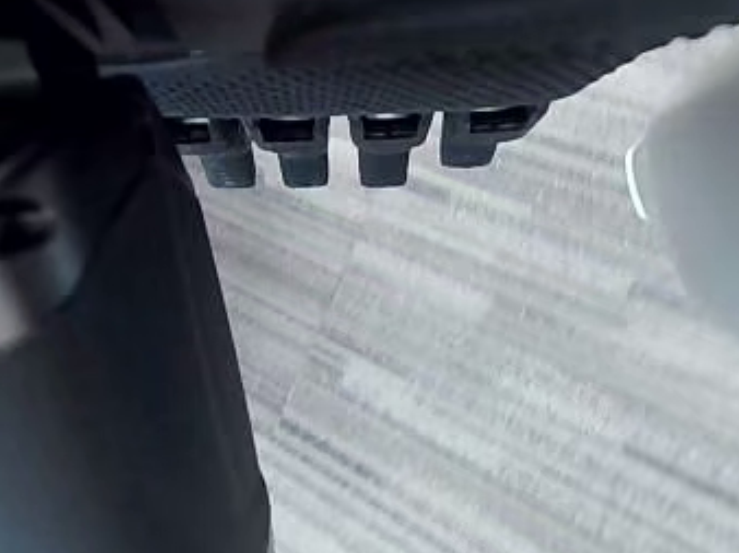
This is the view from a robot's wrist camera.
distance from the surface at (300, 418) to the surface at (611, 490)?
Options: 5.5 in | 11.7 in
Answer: 11.7 in
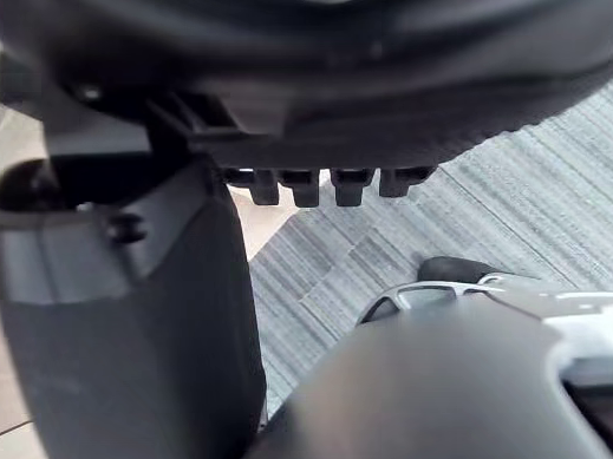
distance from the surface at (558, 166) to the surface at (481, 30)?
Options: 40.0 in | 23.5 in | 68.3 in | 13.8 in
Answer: 23.5 in
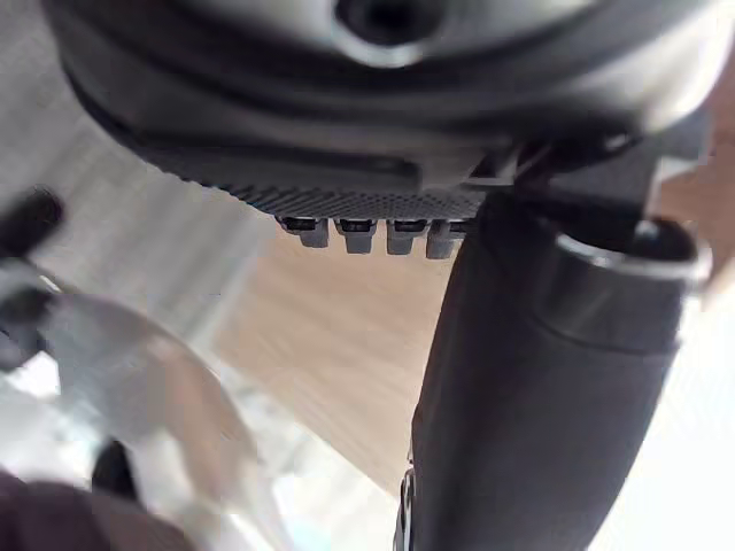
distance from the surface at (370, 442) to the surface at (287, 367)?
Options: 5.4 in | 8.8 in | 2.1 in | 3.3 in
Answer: 8.8 in
